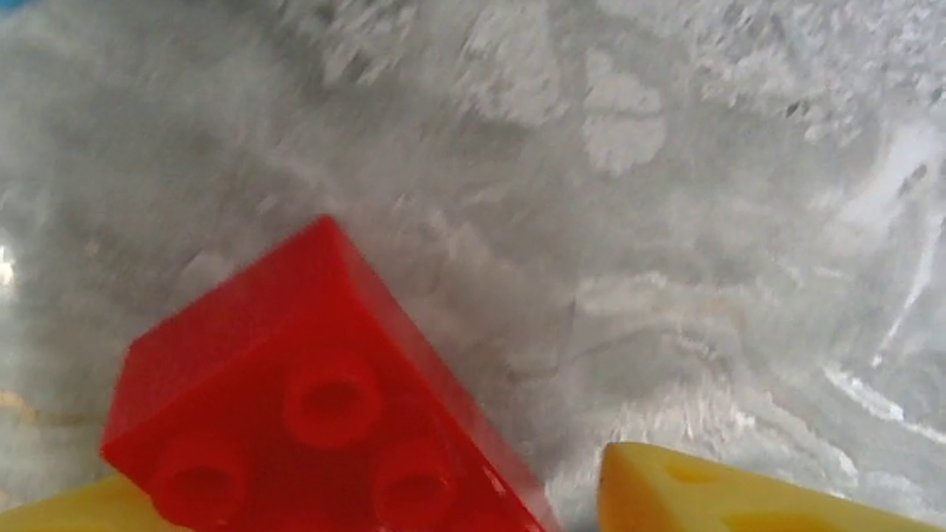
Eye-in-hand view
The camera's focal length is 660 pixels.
To aim directly at the red block, the end effector must shift, in its own camera frame, up.
The side-to-side move that centers the gripper on the red block is 0.012 meters to the left.
The camera sees the red block at a depth of 0.063 meters.
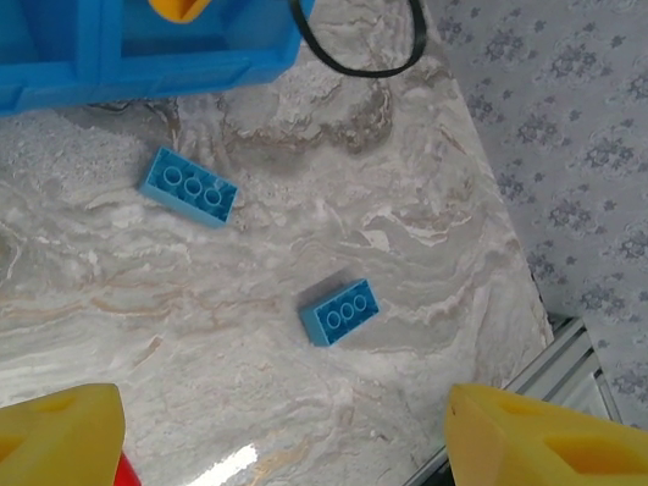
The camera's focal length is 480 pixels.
To aim directly at the blue bin near (9, 25), the end effector must shift, in its own camera frame, up.
The side-to-side move that centers the gripper on the blue bin near (9, 25) is 0.179 meters to the left.
The camera sees the light blue brick near (180, 183) at a depth of 0.336 meters.
